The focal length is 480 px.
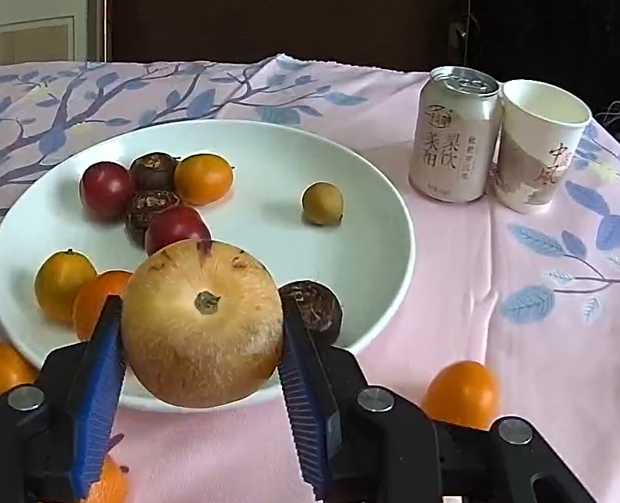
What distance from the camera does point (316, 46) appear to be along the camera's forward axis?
1.046m

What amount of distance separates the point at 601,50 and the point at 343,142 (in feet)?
2.799

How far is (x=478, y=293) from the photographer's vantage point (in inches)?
11.41

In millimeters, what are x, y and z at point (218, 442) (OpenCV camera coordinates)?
(-39, 90, 210)

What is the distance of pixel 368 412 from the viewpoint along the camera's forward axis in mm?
84

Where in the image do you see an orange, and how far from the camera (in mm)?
(461, 393), 207 mm

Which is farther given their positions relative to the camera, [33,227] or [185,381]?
[33,227]

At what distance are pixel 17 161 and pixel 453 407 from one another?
0.403 meters

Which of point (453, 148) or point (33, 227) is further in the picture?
point (453, 148)

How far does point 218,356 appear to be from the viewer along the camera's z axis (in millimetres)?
102

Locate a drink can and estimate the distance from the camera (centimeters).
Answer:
(453, 135), 32.4 centimeters

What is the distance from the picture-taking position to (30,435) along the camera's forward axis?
6.7 centimetres

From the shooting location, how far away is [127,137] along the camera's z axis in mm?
351

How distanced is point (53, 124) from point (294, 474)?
418mm

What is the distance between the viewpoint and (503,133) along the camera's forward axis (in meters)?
0.331

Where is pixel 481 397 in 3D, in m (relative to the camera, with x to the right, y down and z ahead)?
(0.081, 0.067, 0.204)

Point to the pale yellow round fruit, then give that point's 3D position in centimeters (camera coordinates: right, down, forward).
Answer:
[202, 324], at (-2.3, 1.6, 10.3)

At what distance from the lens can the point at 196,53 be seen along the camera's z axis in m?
1.074

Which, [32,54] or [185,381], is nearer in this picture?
[185,381]

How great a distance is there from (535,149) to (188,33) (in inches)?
38.61
